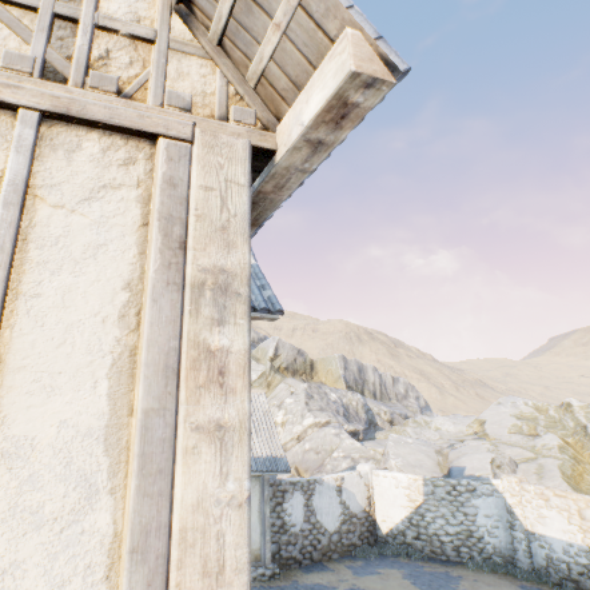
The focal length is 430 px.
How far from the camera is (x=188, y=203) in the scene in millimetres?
2087

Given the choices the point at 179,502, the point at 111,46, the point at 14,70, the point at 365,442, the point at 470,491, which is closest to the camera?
the point at 179,502

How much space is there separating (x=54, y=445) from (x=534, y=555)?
20335 mm

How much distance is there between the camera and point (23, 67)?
1951 millimetres

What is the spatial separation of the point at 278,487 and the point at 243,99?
55.9ft

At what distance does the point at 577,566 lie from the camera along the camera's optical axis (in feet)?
53.1

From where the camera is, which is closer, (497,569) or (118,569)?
(118,569)

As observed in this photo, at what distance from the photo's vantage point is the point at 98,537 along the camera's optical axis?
1636 millimetres

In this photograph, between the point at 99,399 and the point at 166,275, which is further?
the point at 166,275

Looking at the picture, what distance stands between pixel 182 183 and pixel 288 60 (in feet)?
3.15

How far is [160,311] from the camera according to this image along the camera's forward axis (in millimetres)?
1898

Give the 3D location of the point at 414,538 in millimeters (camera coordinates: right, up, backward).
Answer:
(4787, -10056, -19597)

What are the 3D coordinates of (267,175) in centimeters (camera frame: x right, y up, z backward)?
(-19, 77, -265)

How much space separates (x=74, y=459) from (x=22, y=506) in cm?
22

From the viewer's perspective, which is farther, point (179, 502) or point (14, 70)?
point (14, 70)

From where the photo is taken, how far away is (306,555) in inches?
691

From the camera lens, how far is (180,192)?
6.81 feet

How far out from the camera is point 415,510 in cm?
1979

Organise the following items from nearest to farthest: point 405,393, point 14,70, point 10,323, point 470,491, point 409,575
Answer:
1. point 10,323
2. point 14,70
3. point 409,575
4. point 470,491
5. point 405,393

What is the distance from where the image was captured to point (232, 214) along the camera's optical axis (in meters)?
2.23

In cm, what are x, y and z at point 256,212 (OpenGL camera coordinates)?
(-30, 63, -317)

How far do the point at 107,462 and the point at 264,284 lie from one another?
5763 mm

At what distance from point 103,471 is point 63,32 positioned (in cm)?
229
